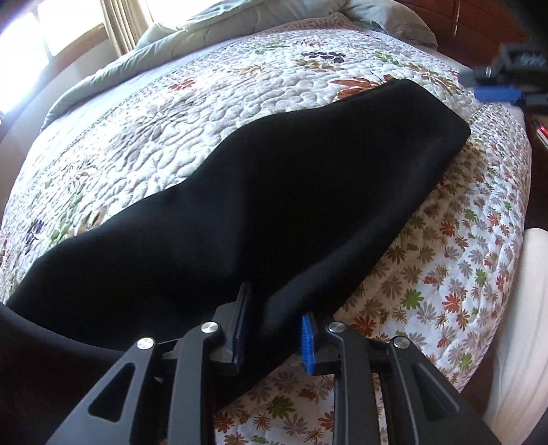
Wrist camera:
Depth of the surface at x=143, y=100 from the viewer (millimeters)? Close to 339 mm.
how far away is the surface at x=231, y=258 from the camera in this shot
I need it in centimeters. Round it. Looks like 11 cm.
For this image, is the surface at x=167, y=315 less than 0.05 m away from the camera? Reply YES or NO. NO
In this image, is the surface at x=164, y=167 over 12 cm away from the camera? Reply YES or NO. YES
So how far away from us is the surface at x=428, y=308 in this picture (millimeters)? The depth is 97 mm.
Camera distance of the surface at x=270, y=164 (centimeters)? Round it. I'd estimate 12 cm.
